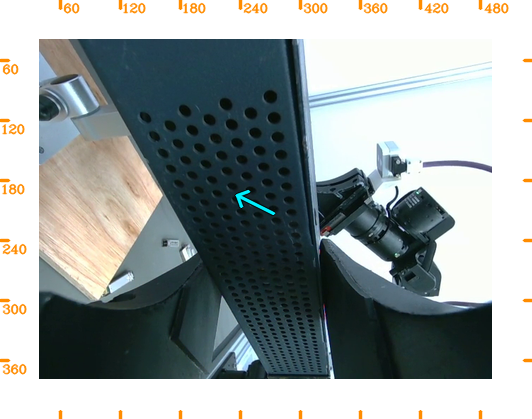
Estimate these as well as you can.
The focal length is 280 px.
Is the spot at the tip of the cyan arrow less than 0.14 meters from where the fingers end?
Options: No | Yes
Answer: Yes
